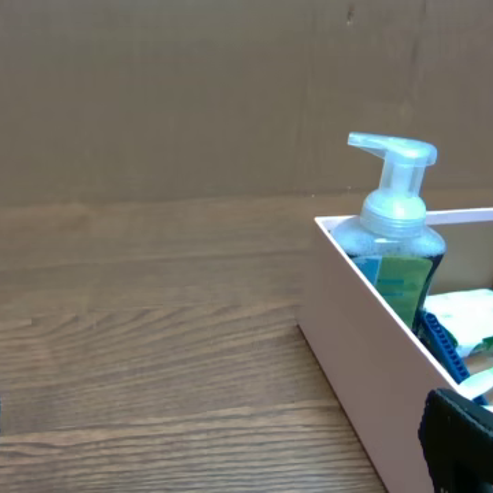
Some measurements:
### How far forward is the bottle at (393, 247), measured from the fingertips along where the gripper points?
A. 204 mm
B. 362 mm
A.

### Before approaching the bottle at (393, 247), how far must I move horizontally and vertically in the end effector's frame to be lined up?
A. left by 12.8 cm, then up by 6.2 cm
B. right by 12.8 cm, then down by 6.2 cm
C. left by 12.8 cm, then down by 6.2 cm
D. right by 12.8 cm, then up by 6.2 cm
B.

